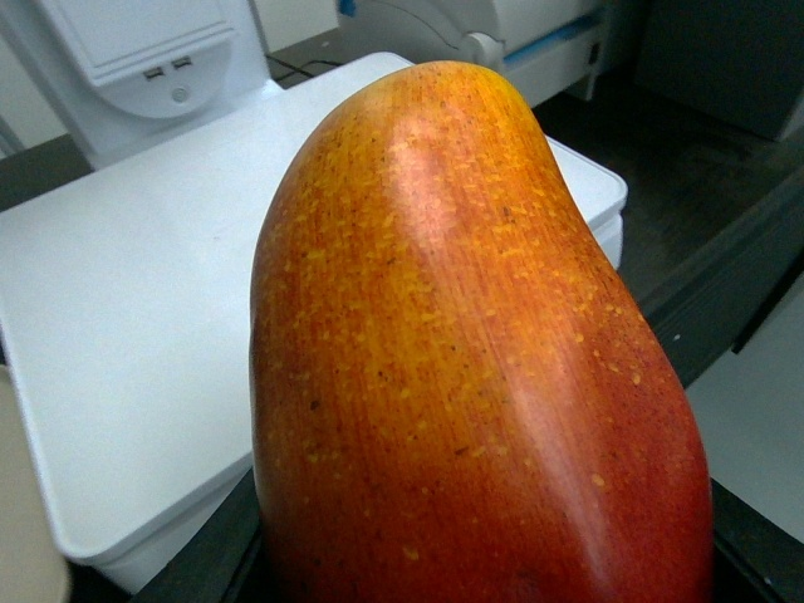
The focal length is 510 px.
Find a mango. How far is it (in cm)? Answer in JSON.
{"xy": [465, 364], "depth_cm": 5.9}
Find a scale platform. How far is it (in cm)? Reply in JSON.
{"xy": [127, 315], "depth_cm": 27.9}
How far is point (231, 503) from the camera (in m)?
0.076
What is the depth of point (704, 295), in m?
0.454
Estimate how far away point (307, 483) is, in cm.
6.0
